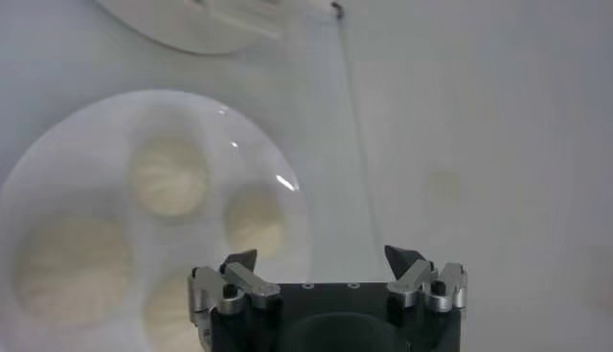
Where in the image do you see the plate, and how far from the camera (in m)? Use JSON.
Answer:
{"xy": [56, 143], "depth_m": 0.271}

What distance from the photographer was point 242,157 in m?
0.41

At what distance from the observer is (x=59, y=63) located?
0.971 feet

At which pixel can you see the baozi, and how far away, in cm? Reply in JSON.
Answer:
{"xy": [167, 176], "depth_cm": 34.5}

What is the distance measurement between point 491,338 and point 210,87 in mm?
566

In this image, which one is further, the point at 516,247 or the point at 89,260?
the point at 516,247

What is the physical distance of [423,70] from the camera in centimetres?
52.7

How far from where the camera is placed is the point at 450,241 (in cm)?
52.0

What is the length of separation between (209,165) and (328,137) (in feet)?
0.86

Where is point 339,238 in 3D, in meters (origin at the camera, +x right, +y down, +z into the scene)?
(0.055, 0.101, 0.565)

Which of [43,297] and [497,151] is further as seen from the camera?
[497,151]

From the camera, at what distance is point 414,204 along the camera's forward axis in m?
0.55

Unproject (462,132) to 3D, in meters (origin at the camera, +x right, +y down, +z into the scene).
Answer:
(0.243, -0.078, 0.497)

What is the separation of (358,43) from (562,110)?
347 mm

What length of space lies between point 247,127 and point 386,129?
26.9 centimetres

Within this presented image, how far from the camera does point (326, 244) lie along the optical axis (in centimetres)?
53.4

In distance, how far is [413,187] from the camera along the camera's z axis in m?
0.55

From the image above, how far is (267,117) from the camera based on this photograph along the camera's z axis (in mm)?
491

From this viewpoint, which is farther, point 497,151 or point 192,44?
point 497,151
